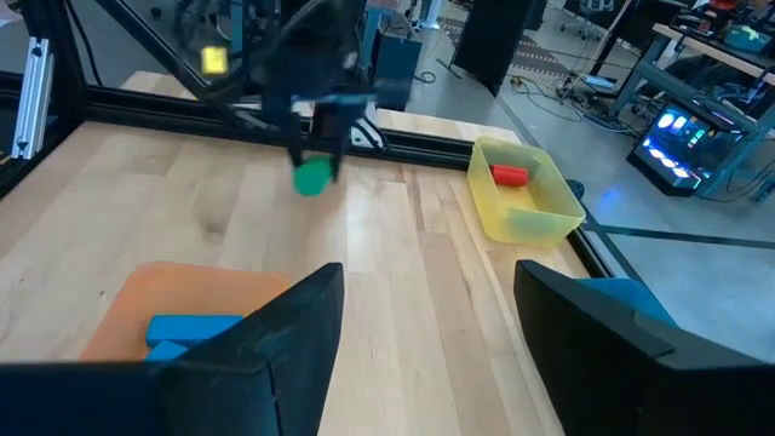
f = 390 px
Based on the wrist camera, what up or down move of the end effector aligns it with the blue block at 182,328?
In the wrist view, the vertical jog that puts the tool tip in line with the blue block at 182,328 is 151 mm down.

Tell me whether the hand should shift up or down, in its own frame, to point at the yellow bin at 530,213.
To aim directly at the yellow bin at 530,213, the end effector must shift, in its own frame, down.

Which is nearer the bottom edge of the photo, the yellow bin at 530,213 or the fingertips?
The fingertips are nearer the bottom of the photo than the yellow bin at 530,213.

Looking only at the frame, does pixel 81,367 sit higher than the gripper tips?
No.

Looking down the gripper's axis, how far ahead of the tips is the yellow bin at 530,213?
The approach-axis offset between the TCP and the yellow bin is 384 mm.

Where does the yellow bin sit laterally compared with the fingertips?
I need to move sideways to line up with the yellow bin, and the move is 179 mm to the right.

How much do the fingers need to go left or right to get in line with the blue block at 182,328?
The left/right displacement of the blue block at 182,328 relative to the tool tip is 184 mm to the left.

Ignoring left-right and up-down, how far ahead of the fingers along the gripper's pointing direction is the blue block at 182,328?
Only counting the approach direction, the blue block at 182,328 is forward of the fingertip plane by 181 mm.

